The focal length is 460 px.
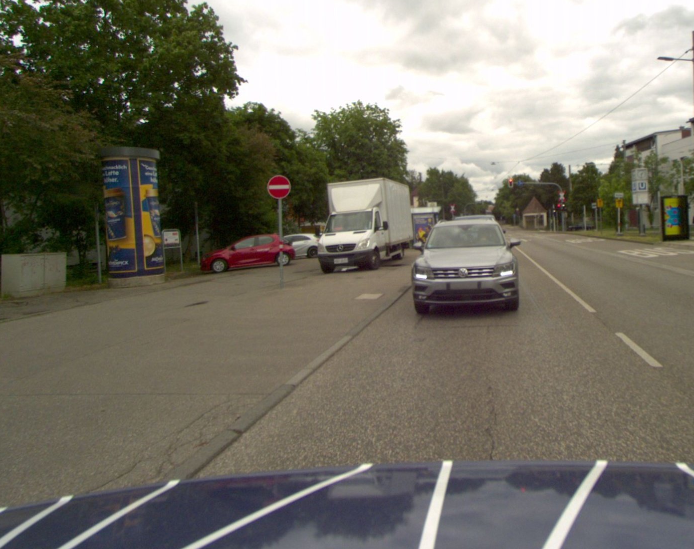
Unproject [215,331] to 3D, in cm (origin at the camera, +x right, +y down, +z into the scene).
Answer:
(-210, 92, 860)

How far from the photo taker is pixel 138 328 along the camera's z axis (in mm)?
9566

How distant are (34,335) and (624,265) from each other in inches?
616

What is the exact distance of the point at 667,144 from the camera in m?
43.5

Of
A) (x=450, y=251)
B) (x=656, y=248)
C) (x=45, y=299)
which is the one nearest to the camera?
(x=450, y=251)

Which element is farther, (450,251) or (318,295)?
(318,295)

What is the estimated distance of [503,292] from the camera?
23.4 ft

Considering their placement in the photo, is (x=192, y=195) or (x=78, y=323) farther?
(x=192, y=195)

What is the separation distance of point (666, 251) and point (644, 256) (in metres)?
1.67

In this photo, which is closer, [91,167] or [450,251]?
[450,251]

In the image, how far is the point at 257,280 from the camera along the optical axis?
661 inches

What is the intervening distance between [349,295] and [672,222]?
18.6m

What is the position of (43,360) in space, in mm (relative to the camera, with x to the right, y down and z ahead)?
(-4086, 1152, 7681)

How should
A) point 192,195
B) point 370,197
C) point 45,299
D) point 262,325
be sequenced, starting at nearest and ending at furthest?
point 262,325
point 45,299
point 370,197
point 192,195

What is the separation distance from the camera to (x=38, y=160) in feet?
52.1

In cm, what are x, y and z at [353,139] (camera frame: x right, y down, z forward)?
(105, -1572, 5295)

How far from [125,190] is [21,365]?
28.5 ft

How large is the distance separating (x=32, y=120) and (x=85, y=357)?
36.9ft

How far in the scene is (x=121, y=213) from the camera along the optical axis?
15.1m

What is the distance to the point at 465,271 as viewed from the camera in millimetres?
7025

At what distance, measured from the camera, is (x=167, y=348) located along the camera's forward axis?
24.9 ft

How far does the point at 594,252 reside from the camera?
20813 millimetres

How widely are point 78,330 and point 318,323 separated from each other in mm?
4580
